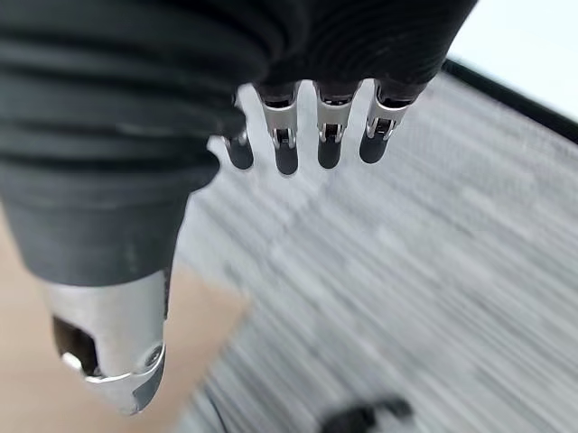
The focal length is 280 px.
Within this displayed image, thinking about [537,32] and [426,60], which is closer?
[426,60]

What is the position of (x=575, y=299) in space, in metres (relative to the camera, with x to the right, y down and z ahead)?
(0.581, 0.134, 0.545)

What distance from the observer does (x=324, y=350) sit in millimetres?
594

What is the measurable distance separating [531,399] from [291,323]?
17.89 inches

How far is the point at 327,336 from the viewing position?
1.971 ft

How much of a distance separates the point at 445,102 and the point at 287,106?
77.8 centimetres

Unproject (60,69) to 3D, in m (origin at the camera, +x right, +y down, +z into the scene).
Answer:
(-0.027, -0.020, 0.036)

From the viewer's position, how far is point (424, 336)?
1.873ft

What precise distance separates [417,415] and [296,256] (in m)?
0.38

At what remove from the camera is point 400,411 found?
540 millimetres

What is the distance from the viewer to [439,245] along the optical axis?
619 mm

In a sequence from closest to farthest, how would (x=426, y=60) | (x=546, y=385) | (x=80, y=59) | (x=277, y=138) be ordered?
(x=80, y=59) < (x=426, y=60) < (x=277, y=138) < (x=546, y=385)

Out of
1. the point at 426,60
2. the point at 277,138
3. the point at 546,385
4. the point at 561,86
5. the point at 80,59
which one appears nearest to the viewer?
the point at 80,59

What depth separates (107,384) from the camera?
6.9 centimetres

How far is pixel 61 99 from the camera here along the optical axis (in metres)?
0.04

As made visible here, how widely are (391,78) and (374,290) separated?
596 millimetres

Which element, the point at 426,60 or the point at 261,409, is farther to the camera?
the point at 261,409

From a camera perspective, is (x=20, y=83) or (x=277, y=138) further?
(x=277, y=138)

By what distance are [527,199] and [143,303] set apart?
0.80 m

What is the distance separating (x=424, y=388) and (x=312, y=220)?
40.2 centimetres

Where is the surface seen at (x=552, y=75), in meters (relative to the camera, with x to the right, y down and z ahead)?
(0.565, -0.318, 0.573)

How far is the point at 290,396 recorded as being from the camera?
1.900 ft

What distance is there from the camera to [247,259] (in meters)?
0.68
